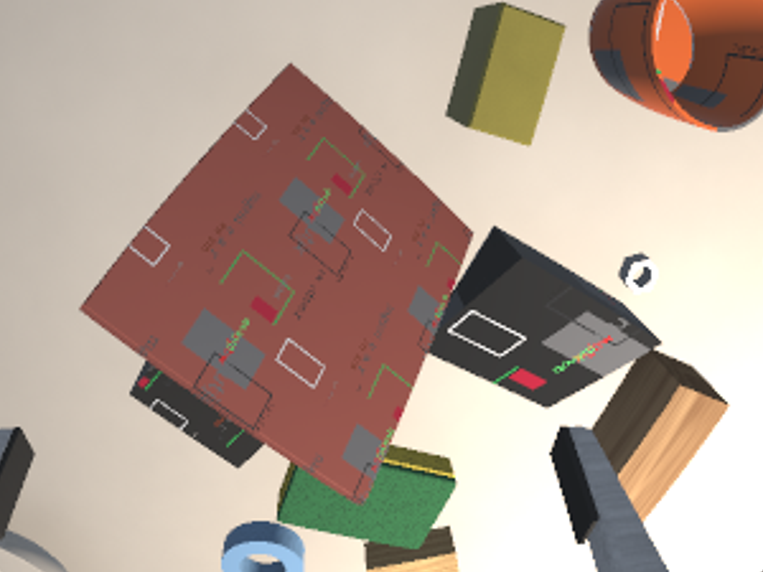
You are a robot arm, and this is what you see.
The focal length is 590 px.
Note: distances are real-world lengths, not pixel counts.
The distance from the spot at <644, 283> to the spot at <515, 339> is 9 centimetres.
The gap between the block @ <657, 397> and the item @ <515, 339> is 3 centimetres.
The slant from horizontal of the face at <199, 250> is 52°.
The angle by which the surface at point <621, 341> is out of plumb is 59°.
